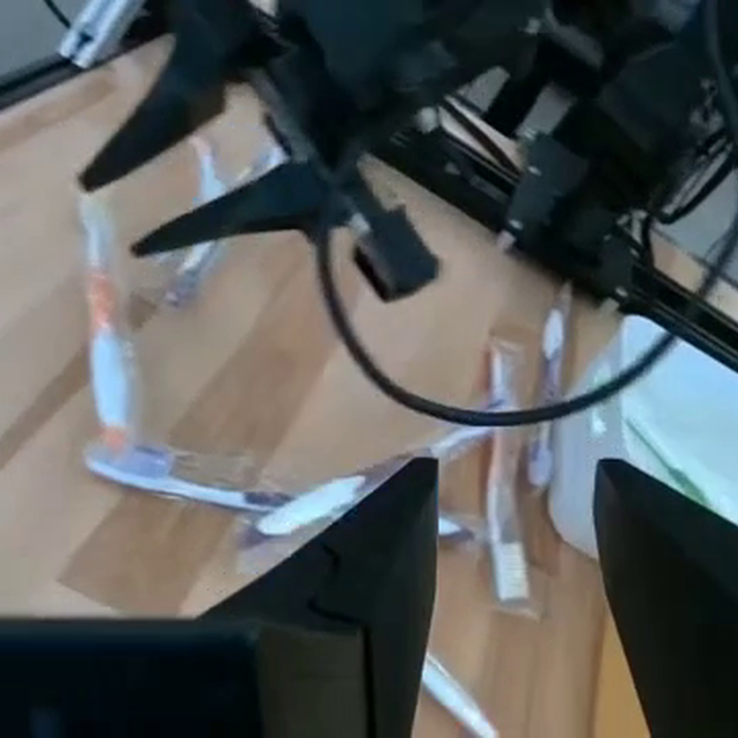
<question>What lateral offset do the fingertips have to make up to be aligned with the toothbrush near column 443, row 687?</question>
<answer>0.6 in left</answer>
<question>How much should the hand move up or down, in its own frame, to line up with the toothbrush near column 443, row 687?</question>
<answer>6.9 in down</answer>
